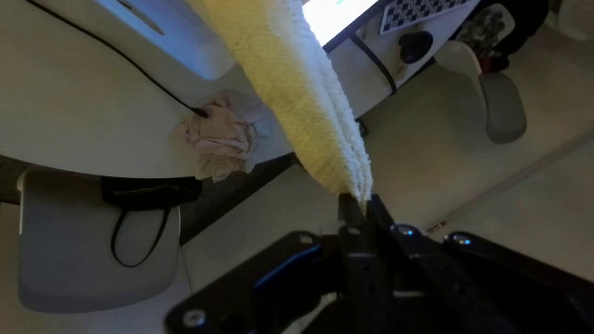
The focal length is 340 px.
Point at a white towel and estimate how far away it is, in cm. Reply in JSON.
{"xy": [297, 102], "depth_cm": 14.9}
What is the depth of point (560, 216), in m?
1.392
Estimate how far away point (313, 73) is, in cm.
14.9
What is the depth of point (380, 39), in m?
0.855
